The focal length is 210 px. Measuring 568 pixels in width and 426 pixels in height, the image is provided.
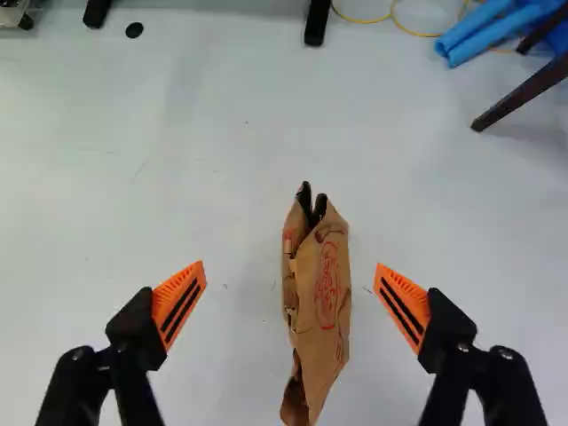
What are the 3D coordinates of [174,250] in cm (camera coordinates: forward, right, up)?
(64.6, -35.6, -8.7)

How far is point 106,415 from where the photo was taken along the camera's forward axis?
590 millimetres

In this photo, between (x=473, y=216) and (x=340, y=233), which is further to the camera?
(x=473, y=216)

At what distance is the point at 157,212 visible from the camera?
664 mm

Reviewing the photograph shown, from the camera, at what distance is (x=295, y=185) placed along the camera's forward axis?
0.66m

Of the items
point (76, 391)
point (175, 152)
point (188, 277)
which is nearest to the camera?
point (76, 391)

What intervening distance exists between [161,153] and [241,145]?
264 mm

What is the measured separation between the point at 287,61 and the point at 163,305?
848mm

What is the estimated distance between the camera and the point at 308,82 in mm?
708

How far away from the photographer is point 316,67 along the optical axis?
71.5 centimetres

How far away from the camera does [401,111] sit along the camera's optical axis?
0.68 metres

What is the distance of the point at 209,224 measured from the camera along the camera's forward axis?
2.142ft

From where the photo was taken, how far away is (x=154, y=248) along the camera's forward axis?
64.9 cm

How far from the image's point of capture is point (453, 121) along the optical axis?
0.67 meters

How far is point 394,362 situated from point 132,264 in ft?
2.67

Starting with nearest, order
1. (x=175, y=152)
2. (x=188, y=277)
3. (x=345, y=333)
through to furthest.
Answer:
(x=188, y=277) → (x=345, y=333) → (x=175, y=152)

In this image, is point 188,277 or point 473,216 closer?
point 188,277

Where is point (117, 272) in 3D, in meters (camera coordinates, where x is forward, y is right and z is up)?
(0.644, -0.531, -0.155)

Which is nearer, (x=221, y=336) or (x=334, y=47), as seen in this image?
(x=221, y=336)

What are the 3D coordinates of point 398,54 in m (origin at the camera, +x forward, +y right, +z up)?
(0.712, 0.367, 0.572)

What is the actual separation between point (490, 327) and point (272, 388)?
2.052 ft

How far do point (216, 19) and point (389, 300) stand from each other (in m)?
1.06

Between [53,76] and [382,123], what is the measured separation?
121.1cm
